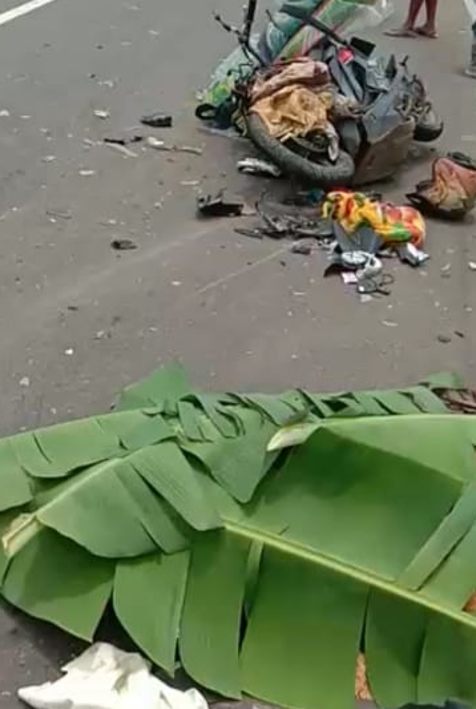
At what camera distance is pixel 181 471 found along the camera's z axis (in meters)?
3.31

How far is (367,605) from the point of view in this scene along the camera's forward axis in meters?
3.12

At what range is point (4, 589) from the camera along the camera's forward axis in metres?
3.18

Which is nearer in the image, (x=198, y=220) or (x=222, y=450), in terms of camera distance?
(x=222, y=450)

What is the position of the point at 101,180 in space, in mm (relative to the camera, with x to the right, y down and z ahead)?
(-797, -1019, 6868)

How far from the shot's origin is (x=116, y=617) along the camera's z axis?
3.13 metres

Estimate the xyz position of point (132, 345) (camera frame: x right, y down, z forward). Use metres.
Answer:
(-0.43, -0.04, 4.79)

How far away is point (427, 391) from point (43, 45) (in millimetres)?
7137

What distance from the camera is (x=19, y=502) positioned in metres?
3.30

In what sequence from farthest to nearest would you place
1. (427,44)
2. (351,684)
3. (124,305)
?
(427,44), (124,305), (351,684)

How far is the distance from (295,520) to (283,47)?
5.22 m

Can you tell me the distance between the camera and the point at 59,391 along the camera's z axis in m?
4.35

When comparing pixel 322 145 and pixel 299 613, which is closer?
pixel 299 613

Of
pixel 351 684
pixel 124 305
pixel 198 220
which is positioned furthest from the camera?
pixel 198 220

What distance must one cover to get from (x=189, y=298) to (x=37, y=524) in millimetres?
2296

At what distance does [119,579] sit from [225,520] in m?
0.34

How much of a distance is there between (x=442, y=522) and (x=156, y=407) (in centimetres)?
98

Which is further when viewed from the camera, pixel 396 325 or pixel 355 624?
pixel 396 325

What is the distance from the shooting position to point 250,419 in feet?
11.8

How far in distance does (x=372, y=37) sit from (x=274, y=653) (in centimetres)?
1001

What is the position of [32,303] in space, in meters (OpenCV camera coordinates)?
(-0.89, -0.22, 5.12)

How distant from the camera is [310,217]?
644 cm

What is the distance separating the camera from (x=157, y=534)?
3174 mm
